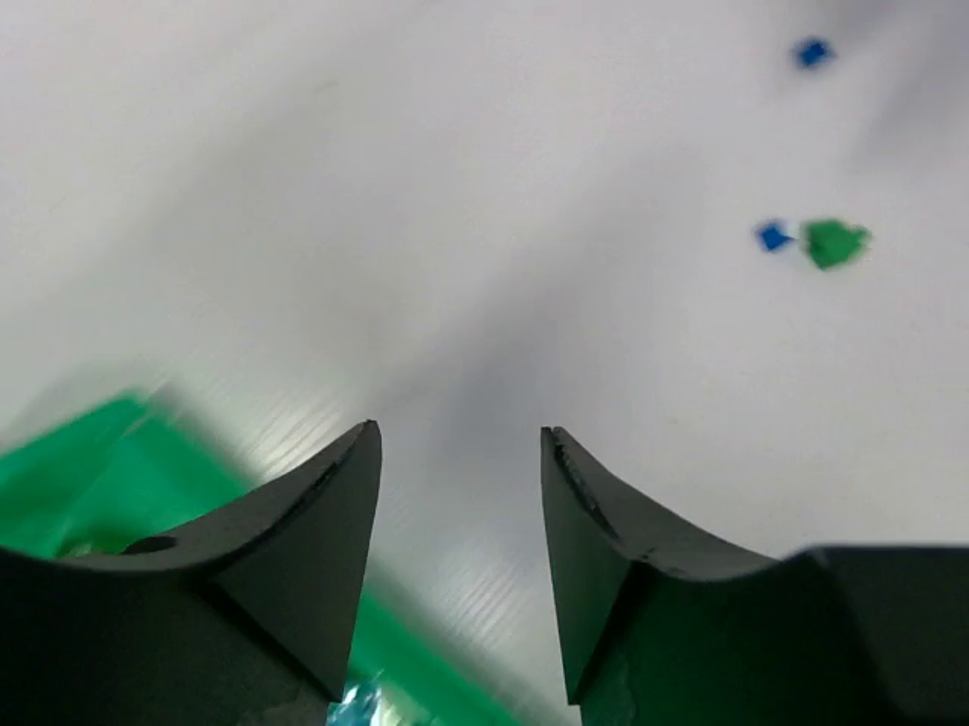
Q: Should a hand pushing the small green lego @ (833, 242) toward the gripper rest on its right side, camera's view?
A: yes
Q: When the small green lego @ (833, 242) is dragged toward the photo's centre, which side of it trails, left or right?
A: right
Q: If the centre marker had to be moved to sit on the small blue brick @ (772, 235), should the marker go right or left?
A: right
